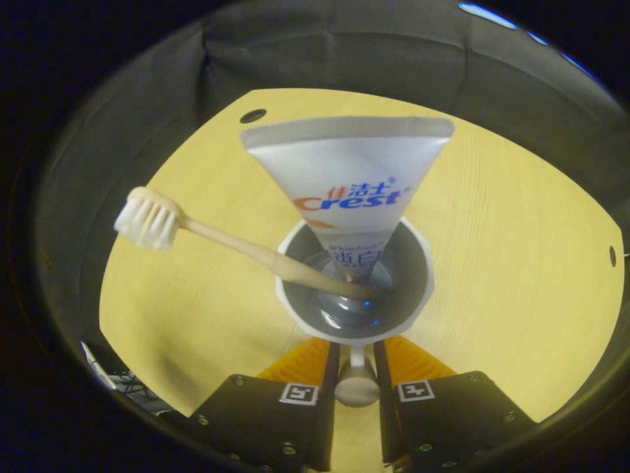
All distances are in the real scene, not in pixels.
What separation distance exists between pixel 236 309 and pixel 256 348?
46 mm

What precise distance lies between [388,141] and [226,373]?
0.816ft

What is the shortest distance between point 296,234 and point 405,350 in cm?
9.4

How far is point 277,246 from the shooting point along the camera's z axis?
0.671 feet

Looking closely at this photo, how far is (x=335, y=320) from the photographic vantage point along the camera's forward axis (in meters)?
0.149

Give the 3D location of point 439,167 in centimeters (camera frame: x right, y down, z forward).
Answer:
(15.1, -10.1, 21.7)

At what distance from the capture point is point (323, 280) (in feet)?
0.362

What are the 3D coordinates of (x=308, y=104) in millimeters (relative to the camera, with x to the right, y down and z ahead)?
(-24, -266, 309)

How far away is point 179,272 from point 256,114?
0.318m

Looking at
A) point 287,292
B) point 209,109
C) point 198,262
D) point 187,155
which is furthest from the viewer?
point 209,109

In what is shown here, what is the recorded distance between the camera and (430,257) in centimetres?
8.8

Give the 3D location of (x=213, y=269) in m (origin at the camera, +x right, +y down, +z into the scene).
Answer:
(-0.111, 0.039, 0.207)

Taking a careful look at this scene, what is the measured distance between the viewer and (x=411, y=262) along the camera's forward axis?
0.342 feet

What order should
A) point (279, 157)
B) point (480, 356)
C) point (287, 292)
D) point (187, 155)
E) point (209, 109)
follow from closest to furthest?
point (279, 157), point (287, 292), point (480, 356), point (187, 155), point (209, 109)

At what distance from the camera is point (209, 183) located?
259mm

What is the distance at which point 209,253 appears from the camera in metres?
0.216

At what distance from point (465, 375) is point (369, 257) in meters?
0.076

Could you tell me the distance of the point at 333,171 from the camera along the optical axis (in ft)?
0.141

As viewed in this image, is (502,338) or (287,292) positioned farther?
(502,338)

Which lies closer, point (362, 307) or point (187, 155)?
point (362, 307)

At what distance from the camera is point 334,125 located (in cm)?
3.4

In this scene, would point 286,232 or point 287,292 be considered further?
point 286,232

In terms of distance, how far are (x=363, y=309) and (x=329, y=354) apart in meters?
0.059
